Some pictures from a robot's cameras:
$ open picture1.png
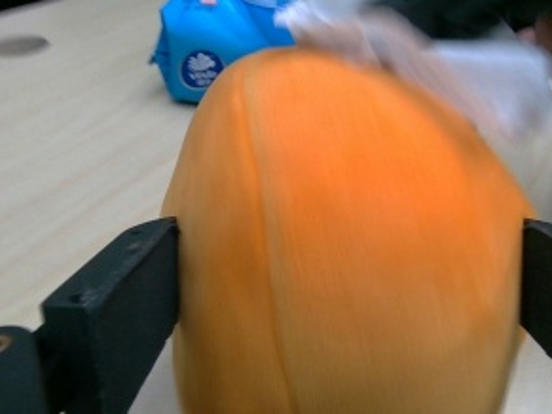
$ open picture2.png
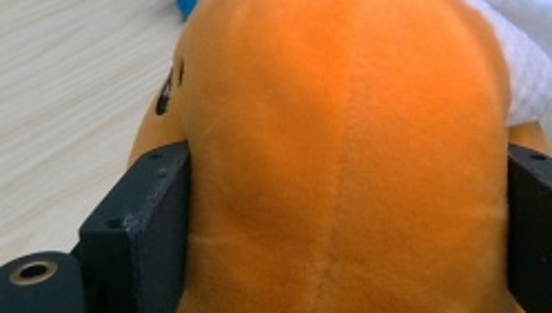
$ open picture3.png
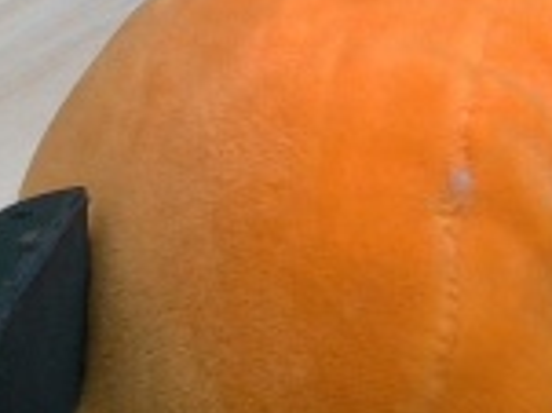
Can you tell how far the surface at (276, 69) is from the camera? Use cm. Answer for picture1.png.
8.9 cm.
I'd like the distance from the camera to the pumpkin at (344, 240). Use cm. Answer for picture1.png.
8.4 cm.
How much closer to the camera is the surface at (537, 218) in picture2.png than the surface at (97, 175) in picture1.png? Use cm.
18.6 cm.
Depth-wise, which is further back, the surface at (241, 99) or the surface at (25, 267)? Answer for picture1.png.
The surface at (25, 267).
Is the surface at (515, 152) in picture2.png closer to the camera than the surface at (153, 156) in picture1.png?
Yes.
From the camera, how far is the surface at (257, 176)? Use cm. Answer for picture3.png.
8.2 cm.
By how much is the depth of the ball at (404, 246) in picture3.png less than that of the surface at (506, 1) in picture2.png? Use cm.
2.3 cm.
